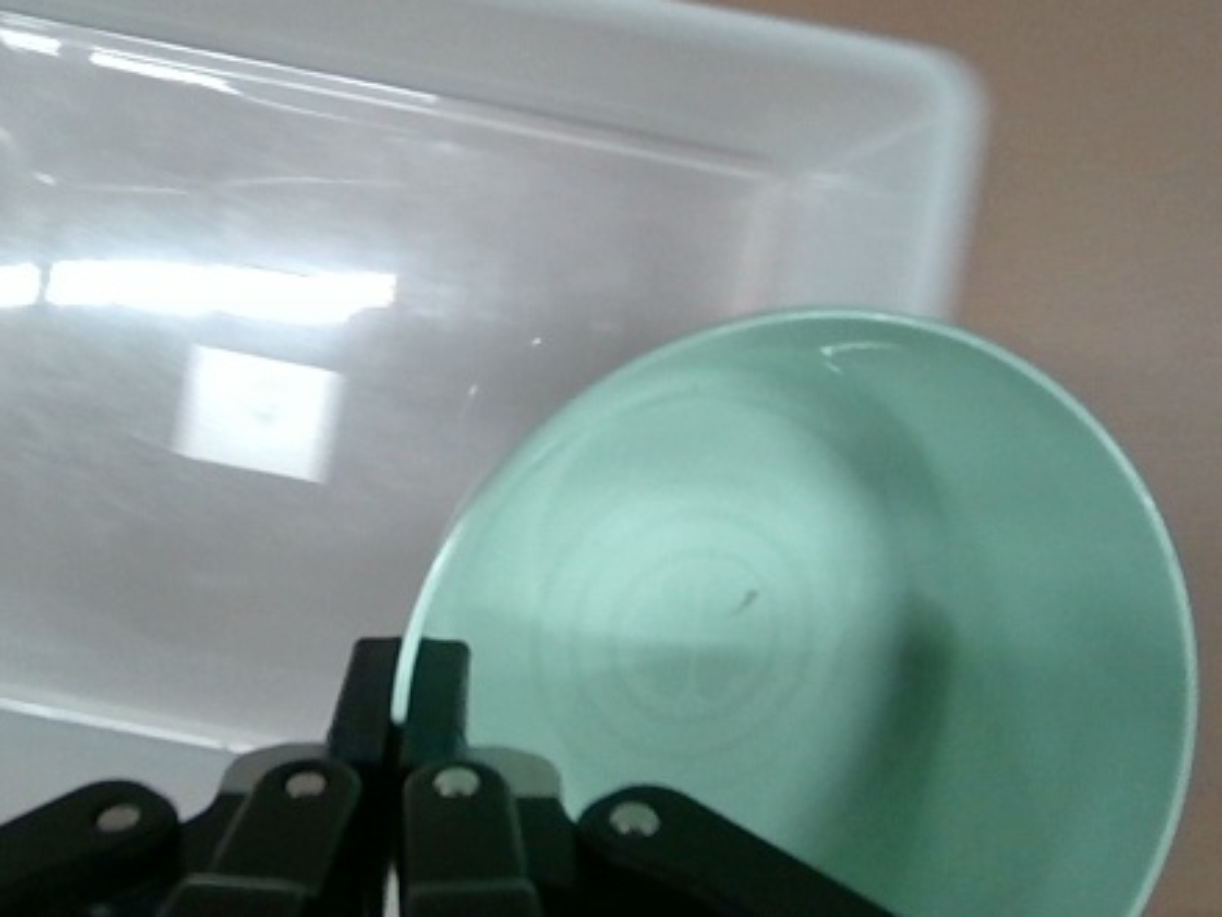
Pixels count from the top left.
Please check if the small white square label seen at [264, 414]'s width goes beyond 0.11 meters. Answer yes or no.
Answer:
No
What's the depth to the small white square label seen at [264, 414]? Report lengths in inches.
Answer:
I'd estimate 13.4 inches.
